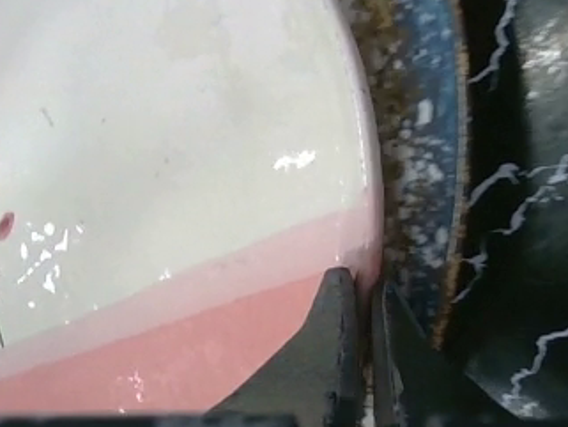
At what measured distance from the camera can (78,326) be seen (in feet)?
0.70

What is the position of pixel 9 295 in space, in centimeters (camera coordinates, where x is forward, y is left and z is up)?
(23.0, 8.5, -2.5)

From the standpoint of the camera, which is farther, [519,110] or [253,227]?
[253,227]

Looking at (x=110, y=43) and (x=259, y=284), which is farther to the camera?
(x=110, y=43)

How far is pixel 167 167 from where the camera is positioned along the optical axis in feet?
0.61

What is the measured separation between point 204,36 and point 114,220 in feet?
0.20

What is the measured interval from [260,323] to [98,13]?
0.09 m

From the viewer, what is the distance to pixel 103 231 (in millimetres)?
204

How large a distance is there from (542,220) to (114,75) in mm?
119

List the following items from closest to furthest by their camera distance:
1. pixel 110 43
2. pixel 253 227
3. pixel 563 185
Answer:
1. pixel 563 185
2. pixel 253 227
3. pixel 110 43

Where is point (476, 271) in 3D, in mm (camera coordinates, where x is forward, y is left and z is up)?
(155, -44, -13)

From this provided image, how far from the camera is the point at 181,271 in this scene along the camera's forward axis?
188mm

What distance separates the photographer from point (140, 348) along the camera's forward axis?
0.20m

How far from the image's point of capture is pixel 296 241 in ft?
0.53

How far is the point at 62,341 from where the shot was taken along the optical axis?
0.714 ft

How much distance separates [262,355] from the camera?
0.570 feet

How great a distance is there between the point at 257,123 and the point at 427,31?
0.05 meters

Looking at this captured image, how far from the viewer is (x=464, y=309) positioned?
15.8 cm

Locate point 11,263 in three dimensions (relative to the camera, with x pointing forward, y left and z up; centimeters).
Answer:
(22.8, 8.4, -1.5)

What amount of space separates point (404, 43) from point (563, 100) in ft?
0.12

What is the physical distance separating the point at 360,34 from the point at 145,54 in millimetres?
63

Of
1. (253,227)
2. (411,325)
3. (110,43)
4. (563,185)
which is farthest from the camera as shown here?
(110,43)

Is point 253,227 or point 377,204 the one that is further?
point 253,227
